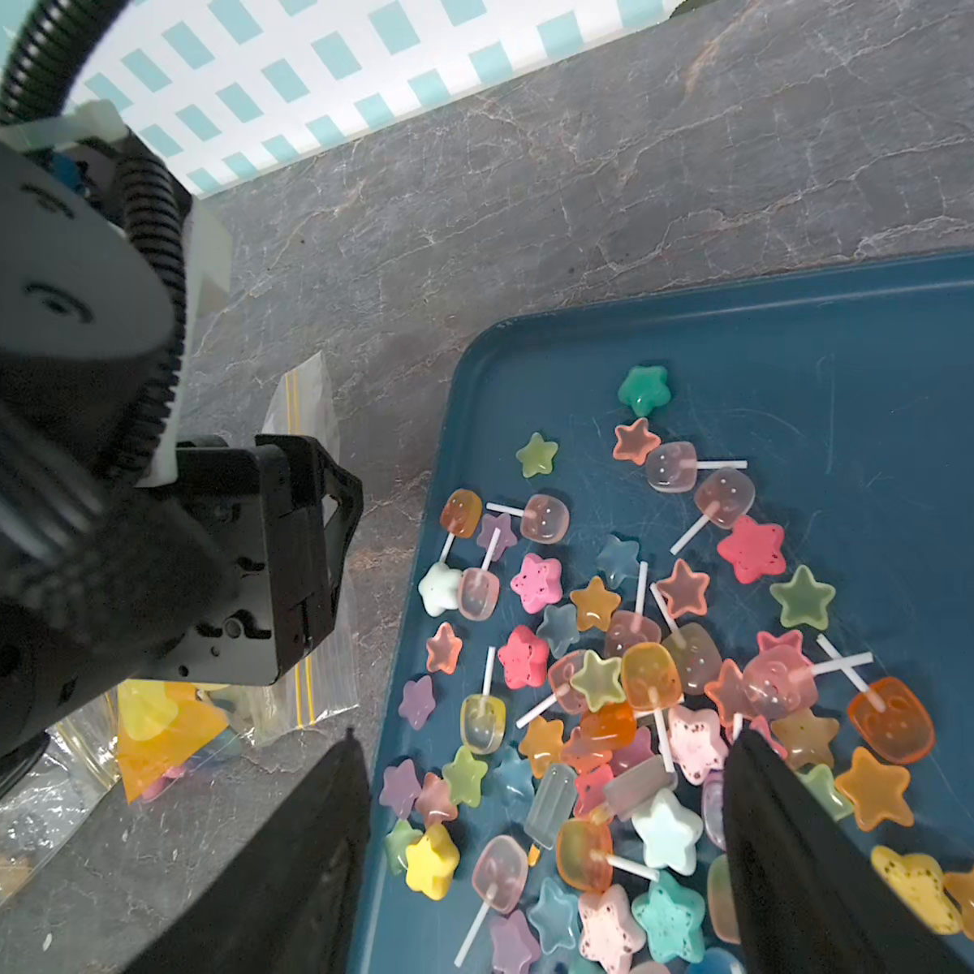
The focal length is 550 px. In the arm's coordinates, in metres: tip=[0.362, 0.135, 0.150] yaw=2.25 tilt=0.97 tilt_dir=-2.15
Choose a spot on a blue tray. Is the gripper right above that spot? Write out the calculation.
Blue tray: at (905, 390)
Spot straight below the gripper: (688, 764)
Offset right in the picture ≈ 0.100 m
Offset up in the picture ≈ 0.127 m
Picture right, in the arm's axes = (cos(yaw), sin(yaw)) = (cos(2.25), sin(2.25)) = (-0.628, 0.778)
Picture up, in the arm's axes = (-sin(yaw), cos(yaw)) = (-0.778, -0.628)
Move = offset right · picture right + offset up · picture up = 0.100 · (-0.628, 0.778) + 0.127 · (-0.778, -0.628) = (-0.162, -0.002) m
Goal = tip + move = (0.362, 0.135) + (-0.162, -0.002) = (0.200, 0.133) m
Distance to move = √((-0.162)² + (-0.002)²) = 0.162 m
Lined up (within 0.02 m)? 0.162 ≥ 0.02, so no
